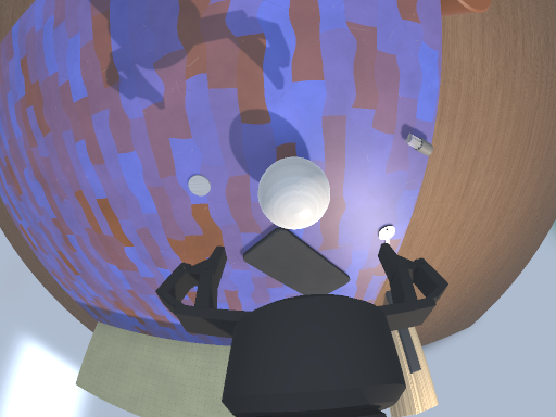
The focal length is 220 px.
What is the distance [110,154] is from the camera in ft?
0.65

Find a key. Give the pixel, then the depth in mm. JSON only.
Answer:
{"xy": [387, 232], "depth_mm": 268}

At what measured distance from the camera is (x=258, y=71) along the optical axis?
0.535 feet

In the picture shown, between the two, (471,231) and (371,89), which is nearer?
(371,89)

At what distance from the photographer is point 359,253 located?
11.55 inches

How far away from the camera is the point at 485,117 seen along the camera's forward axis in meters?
0.84

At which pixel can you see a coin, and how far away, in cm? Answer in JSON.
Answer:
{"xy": [199, 185], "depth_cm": 22.5}

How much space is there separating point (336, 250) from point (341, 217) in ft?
0.18

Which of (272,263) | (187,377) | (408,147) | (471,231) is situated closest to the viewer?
(408,147)

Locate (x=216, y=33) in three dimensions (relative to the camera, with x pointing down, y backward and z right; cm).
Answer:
(-15.0, -14.0, -5.3)

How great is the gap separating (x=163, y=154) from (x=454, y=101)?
1367mm

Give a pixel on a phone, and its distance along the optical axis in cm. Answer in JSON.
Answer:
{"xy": [294, 263], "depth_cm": 28.9}

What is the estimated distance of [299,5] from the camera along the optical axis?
5.02 inches

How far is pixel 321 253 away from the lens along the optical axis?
0.29 metres

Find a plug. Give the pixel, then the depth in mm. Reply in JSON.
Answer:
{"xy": [419, 144], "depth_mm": 187}

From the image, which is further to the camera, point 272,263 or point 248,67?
point 272,263

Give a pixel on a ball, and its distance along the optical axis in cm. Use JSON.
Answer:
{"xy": [293, 192], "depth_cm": 16.4}

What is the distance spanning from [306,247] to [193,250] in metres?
0.15

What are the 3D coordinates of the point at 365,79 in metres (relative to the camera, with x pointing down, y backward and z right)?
(-0.118, -0.165, 0.080)

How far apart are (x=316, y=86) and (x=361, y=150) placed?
3.09 inches

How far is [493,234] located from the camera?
4.725ft

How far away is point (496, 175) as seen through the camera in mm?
1072
